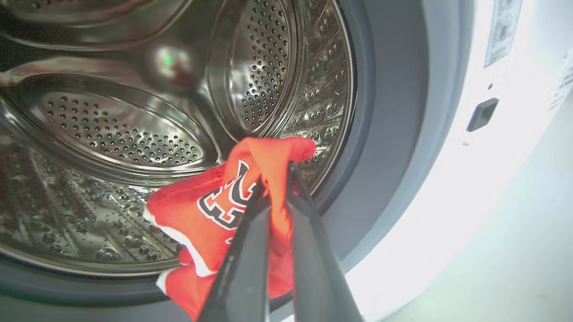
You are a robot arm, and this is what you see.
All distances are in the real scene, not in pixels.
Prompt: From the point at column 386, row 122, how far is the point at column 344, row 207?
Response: About 100 millimeters.

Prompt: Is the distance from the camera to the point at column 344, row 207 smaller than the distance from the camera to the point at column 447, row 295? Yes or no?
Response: Yes.

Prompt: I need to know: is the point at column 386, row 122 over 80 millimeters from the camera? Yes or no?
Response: Yes.

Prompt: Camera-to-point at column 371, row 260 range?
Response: About 227 millimeters.

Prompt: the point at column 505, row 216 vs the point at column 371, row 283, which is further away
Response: The point at column 505, row 216.

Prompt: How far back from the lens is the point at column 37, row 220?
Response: About 178 millimeters.

